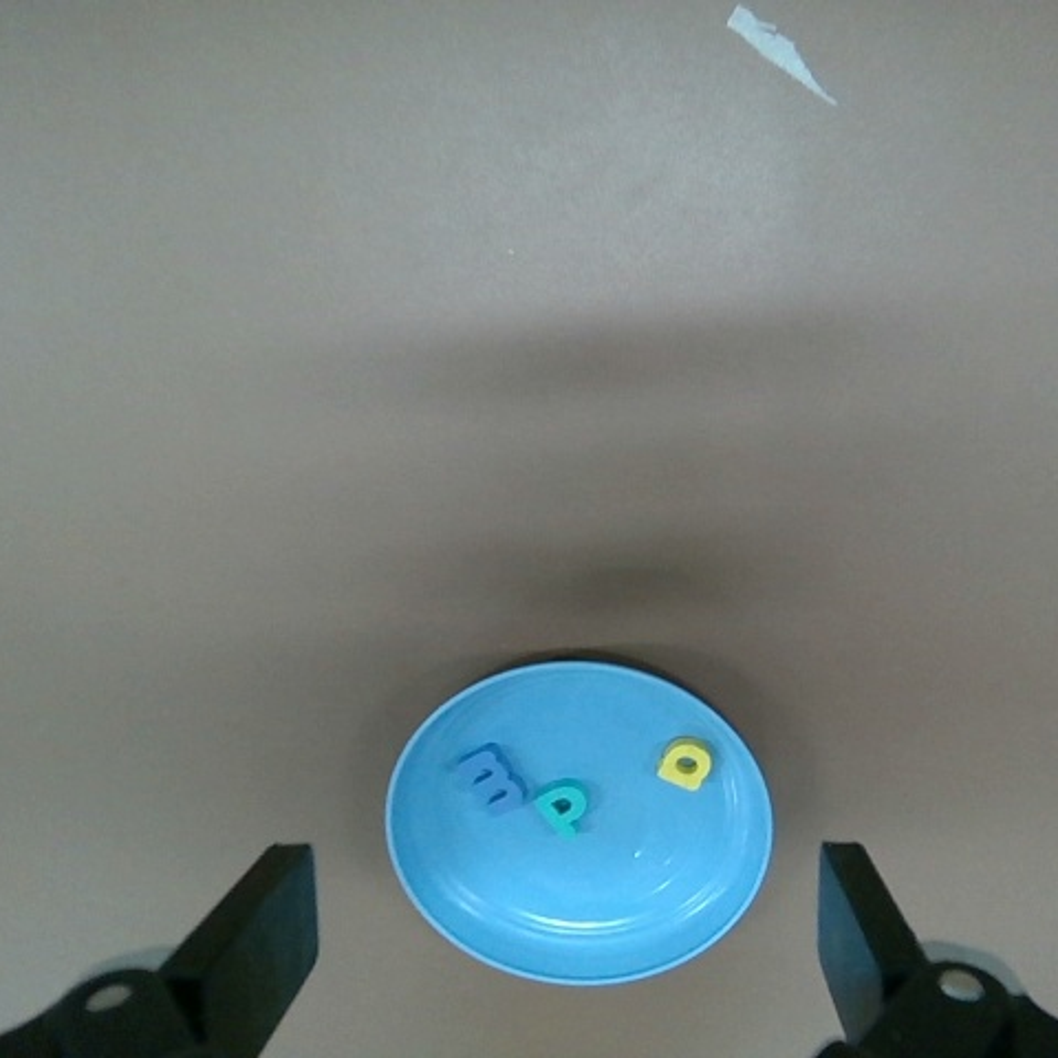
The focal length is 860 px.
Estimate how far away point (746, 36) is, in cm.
34.4
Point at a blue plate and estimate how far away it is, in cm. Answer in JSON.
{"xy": [569, 865], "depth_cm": 46.5}
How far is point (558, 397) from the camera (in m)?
0.392
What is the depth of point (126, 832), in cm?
46.9
